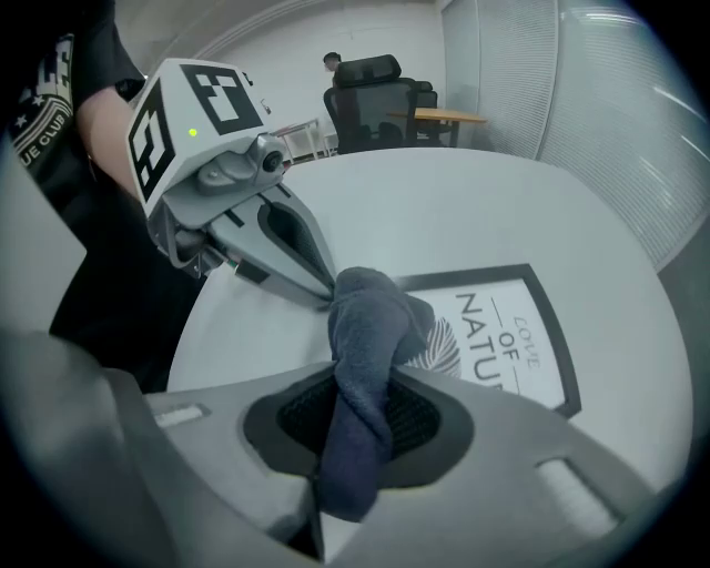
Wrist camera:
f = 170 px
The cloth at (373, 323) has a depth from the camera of 0.099 meters.
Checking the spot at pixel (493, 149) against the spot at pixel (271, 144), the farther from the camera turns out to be the spot at pixel (493, 149).
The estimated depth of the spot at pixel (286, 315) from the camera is 0.167 meters.
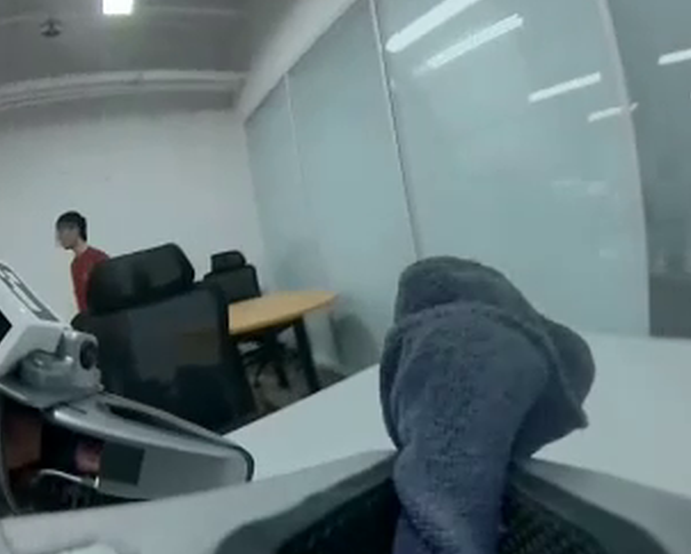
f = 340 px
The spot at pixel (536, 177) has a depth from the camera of 1.186 meters.
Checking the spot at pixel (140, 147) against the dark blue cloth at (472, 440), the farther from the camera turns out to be the spot at pixel (140, 147).
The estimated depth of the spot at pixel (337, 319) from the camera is 2.767 meters.
